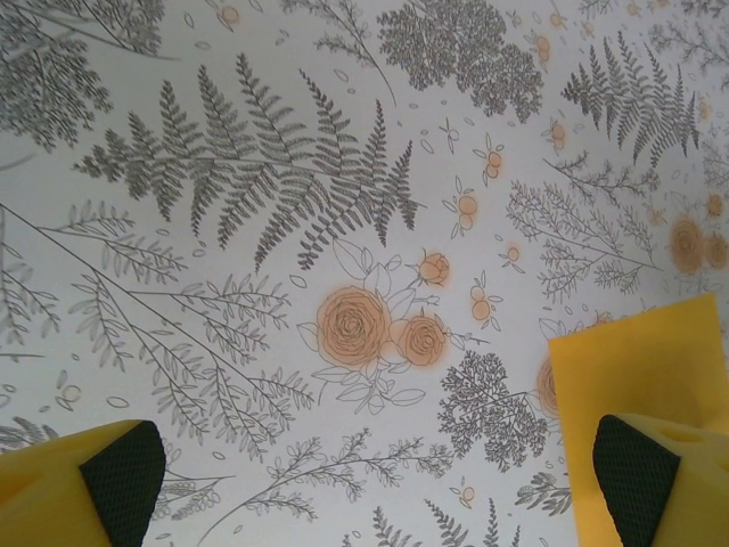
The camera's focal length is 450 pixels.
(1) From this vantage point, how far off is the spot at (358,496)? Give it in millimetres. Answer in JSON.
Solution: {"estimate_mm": 218}
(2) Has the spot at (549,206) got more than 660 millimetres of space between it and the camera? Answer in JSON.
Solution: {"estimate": false}
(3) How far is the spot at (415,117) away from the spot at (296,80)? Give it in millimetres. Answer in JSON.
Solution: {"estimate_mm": 69}
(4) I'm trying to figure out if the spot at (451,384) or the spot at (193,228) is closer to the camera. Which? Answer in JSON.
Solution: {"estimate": "spot at (193,228)"}
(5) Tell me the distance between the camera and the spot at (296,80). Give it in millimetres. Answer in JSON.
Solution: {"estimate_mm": 220}
